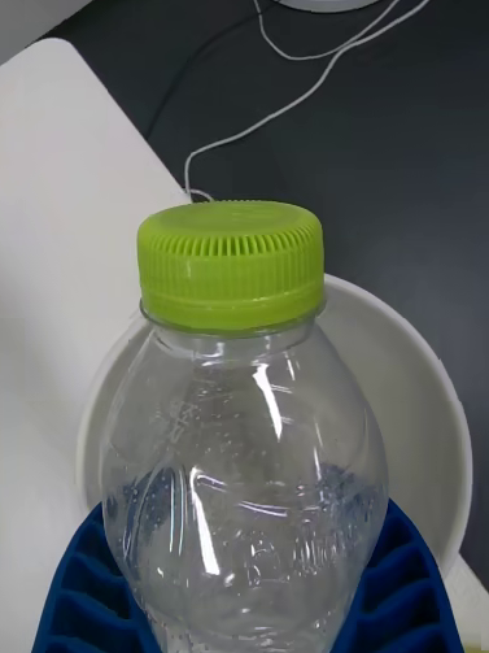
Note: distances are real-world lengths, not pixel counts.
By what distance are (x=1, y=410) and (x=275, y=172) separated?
106.4 centimetres

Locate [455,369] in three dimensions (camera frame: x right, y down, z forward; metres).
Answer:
(0.501, 0.101, 1.203)

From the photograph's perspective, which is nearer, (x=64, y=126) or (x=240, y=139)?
(x=64, y=126)

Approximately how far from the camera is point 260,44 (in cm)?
153.0

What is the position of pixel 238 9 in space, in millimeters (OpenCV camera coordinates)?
(-20, -994, 1579)

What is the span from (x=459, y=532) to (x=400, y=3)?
169.4cm

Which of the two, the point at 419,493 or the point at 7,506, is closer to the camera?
the point at 419,493

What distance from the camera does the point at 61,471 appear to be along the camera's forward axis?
517 millimetres

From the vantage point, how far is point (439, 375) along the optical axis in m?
0.272

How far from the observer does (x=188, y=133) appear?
4.844 feet

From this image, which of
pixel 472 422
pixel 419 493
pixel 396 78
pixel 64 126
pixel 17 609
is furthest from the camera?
pixel 396 78

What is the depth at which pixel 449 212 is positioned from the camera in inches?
51.67

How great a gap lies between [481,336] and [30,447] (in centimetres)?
105.4

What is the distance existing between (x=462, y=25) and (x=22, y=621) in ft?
5.690

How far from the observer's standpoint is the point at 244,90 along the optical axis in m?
1.491

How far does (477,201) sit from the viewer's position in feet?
4.297

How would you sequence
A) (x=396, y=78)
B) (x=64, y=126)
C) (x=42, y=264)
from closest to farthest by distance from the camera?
(x=42, y=264) → (x=64, y=126) → (x=396, y=78)

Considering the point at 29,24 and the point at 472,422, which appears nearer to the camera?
the point at 472,422

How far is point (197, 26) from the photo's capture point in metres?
1.581

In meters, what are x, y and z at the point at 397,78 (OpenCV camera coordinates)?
(0.437, -0.708, 1.437)

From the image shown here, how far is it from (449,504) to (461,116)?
4.583 ft

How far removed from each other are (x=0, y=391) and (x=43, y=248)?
16.6cm

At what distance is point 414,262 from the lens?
1288mm
